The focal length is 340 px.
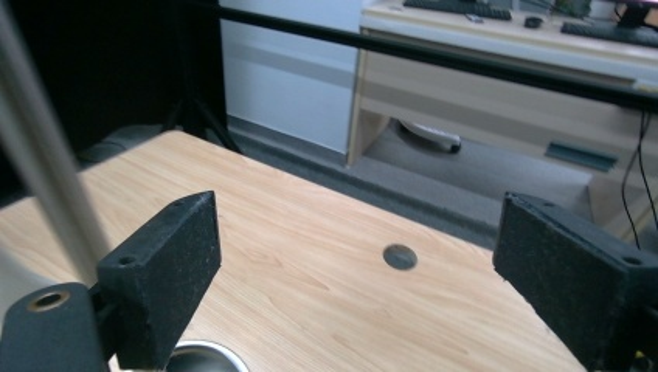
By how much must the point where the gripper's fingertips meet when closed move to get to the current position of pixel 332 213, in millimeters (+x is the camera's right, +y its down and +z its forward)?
(-1, 38, 439)

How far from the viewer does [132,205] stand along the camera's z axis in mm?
533

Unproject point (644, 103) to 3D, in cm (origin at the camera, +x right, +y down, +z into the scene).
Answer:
(75.4, -19.7, 80.0)

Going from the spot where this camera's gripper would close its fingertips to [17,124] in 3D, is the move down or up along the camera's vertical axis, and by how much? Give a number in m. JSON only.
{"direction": "up", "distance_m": 0.028}

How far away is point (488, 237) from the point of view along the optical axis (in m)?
1.414

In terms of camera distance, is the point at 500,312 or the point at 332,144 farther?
the point at 332,144

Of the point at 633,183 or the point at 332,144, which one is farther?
the point at 332,144

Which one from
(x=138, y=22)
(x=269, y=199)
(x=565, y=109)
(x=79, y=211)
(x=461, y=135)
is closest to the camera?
(x=79, y=211)

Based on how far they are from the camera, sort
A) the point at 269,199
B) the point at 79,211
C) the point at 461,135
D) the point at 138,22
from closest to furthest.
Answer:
1. the point at 79,211
2. the point at 269,199
3. the point at 461,135
4. the point at 138,22

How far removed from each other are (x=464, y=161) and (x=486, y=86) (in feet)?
2.236

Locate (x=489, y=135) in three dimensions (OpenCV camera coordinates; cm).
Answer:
(64.7, -20.1, 135.0)

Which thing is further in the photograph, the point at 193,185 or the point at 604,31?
the point at 604,31

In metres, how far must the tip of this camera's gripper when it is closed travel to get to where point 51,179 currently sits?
0.124

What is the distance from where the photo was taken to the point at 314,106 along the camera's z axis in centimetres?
162.1

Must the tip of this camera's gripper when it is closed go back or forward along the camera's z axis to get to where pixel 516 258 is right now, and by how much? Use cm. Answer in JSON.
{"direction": "back", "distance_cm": 2.4}

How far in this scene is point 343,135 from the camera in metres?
1.639

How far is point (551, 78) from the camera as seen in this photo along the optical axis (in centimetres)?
86.9

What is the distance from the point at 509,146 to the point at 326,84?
0.815 meters

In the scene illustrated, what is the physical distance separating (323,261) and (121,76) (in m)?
1.664

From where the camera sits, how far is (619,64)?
104.2 centimetres

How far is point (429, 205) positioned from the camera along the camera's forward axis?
155.4cm

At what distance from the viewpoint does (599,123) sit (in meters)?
1.158

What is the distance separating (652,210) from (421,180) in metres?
0.862

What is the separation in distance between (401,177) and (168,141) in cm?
123.5

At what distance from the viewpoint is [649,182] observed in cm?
116.3

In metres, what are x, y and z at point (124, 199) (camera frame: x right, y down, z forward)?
(-0.329, 0.022, 0.542)

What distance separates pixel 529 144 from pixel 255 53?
4.168 ft
